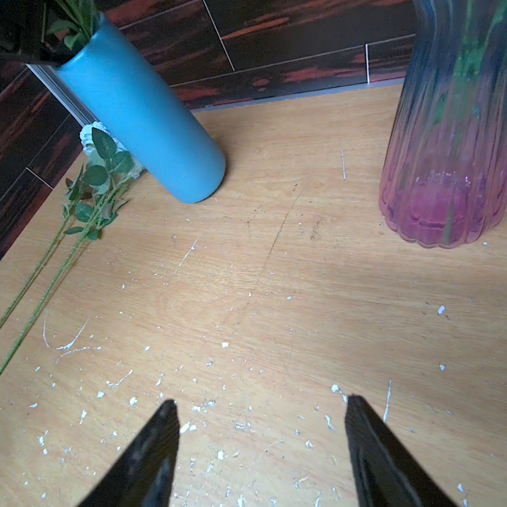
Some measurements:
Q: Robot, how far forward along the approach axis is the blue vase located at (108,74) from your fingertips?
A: Around 10.6 in
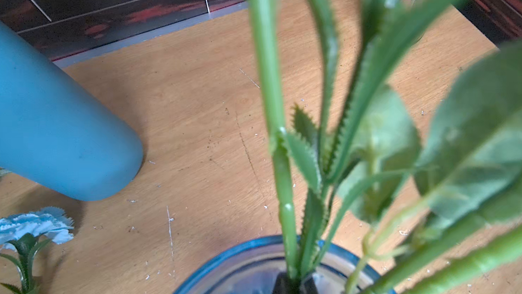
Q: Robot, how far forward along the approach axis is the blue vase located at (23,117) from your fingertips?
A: Around 4.1 in
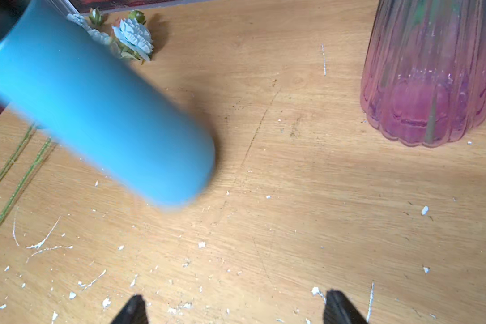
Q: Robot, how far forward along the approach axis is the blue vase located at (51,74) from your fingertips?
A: Around 5.7 in
